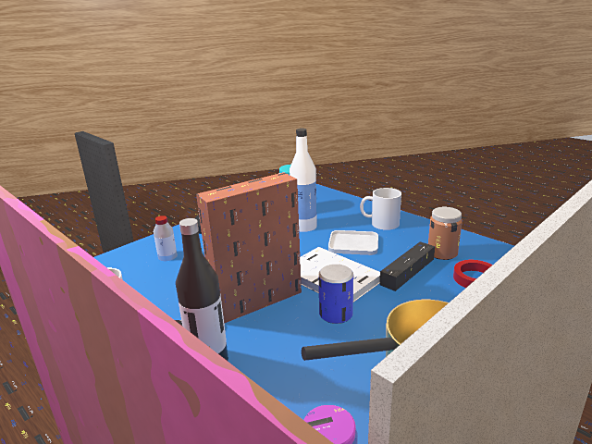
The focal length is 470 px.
| the bottle seen at (200,292) → the box seen at (252,242) length | 0.210 m. |
| the spot at (317,409)-the can seen at (336,293) closer to camera | The spot at (317,409). |
| real distance the jar seen at (445,232) to the can seen at (336,293) | 0.390 m. |
